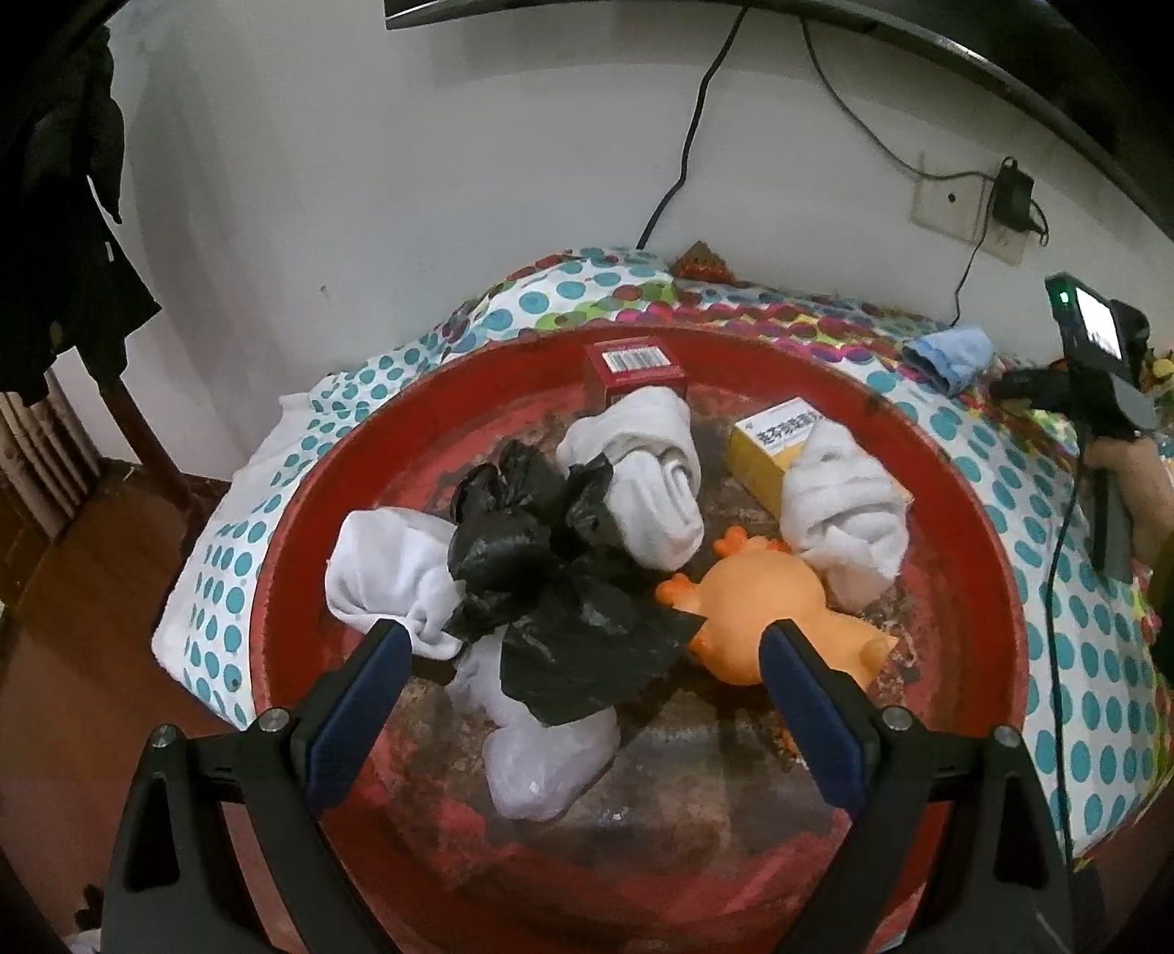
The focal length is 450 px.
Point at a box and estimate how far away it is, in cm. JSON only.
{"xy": [635, 364], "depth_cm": 22.1}
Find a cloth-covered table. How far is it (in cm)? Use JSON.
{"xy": [243, 544], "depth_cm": 33.4}
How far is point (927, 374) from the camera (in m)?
0.30
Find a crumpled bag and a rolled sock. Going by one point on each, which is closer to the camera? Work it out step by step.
Crumpled bag: at (558, 580), depth: about 13.8 cm
Rolled sock: at (646, 470), depth: about 16.3 cm
Compare the depths: 13.8 < 16.3
Closer to the camera: crumpled bag
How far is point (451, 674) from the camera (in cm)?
16.1
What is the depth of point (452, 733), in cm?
14.5
